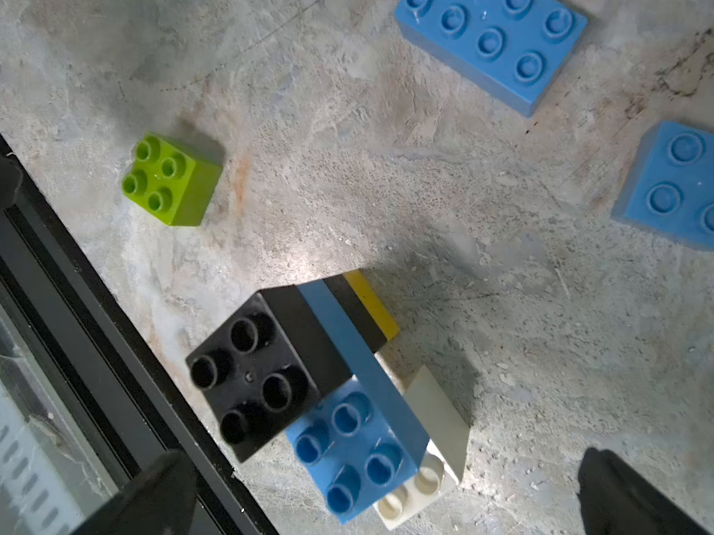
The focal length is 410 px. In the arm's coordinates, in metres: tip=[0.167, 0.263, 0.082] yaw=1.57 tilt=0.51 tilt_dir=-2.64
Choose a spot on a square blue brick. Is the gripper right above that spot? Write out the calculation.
Square blue brick: pixel (691, 185)
Where the gripper would land: (405, 420)
Gap right in the image: about 0.086 m
Gap up in the image: about 0.067 m
Image right, in the arm's axes = (cos(yaw), sin(yaw)) = (cos(1.57), sin(1.57)) = (0.001, 1.000)
Image up, in the arm's axes = (-sin(yaw), cos(yaw)) = (-1.000, 0.001)
Move = gap right * image right + gap up * image up = 0.086 * (0.001, 1.000) + 0.067 * (-1.000, 0.001) = (-0.067, 0.086) m
New position = tip + move = (0.167, 0.263) + (-0.067, 0.086) = (0.100, 0.349) m
Distance to move = sqrt((-0.067)^2 + 0.086^2) = 0.109 m
Lined up (within 0.02 m)? 0.109 >= 0.02, so no
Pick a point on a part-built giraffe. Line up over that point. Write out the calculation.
Part-built giraffe: pixel (329, 385)
Where the gripper would land: (405, 420)
Gap right in the image: about -0.019 m
Gap up in the image: about 0.012 m
Image right, in the arm's axes = (cos(yaw), sin(yaw)) = (cos(1.57), sin(1.57)) = (0.001, 1.000)
Image up, in the arm's axes = (-sin(yaw), cos(yaw)) = (-1.000, 0.001)
Move = gap right * image right + gap up * image up = -0.019 * (0.001, 1.000) + 0.012 * (-1.000, 0.001) = (-0.012, -0.019) m
New position = tip + move = (0.167, 0.263) + (-0.012, -0.019) = (0.155, 0.244) m
Distance to move = sqrt((-0.012)^2 + (-0.019)^2) = 0.022 m
Lined up before the move (within 0.02 m)? 0.022 >= 0.02, so no
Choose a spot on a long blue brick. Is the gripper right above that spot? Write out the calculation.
Long blue brick: pixel (490, 24)
Where the gripper would land: (405, 420)
Gap right in the image: about 0.024 m
Gap up in the image: about 0.121 m
Image right, in the arm's axes = (cos(yaw), sin(yaw)) = (cos(1.57), sin(1.57)) = (0.001, 1.000)
Image up, in the arm's axes = (-sin(yaw), cos(yaw)) = (-1.000, 0.001)
Move = gap right * image right + gap up * image up = 0.024 * (0.001, 1.000) + 0.121 * (-1.000, 0.001) = (-0.121, 0.024) m
New position = tip + move = (0.167, 0.263) + (-0.121, 0.024) = (0.046, 0.287) m
Distance to move = sqrt((-0.121)^2 + 0.024^2) = 0.123 m
Lined up (within 0.02 m)? 0.123 >= 0.02, so no
